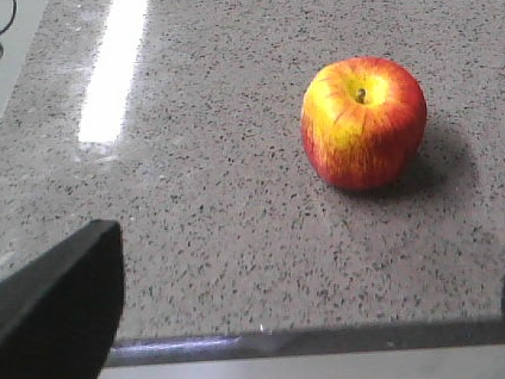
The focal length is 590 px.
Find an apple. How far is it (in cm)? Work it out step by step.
Pixel: (363, 106)
Endpoints: (364, 57), (364, 188)
Span in pixels = 188 − 57 = 131 px
Physical span ≈ 7.4 cm
Distance = focal length × physical span / span in pixels = 590 × 7.4 / 131 = 33.3 cm
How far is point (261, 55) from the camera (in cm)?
43.2
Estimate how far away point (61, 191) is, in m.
0.36
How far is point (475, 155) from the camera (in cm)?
36.4
